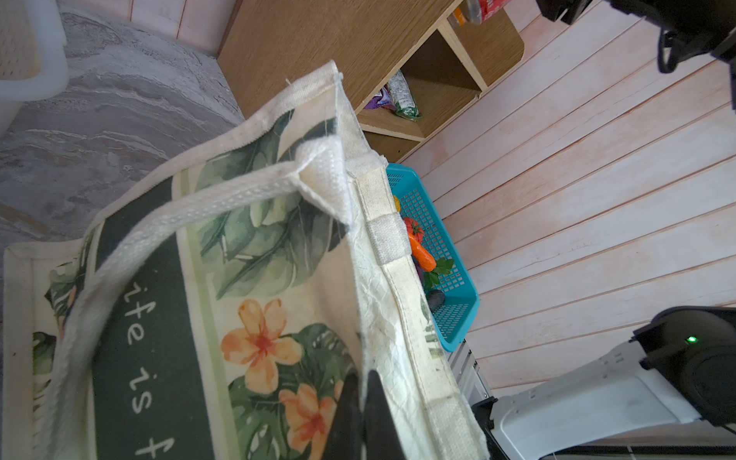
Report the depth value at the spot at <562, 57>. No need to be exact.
53 cm
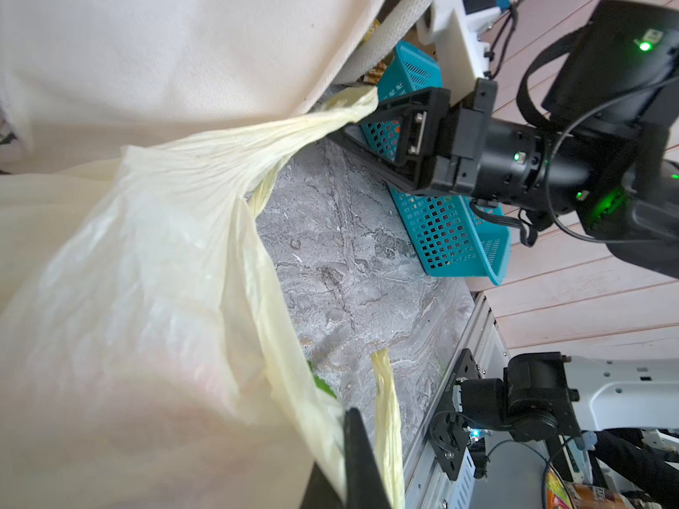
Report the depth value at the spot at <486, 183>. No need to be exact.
21 cm
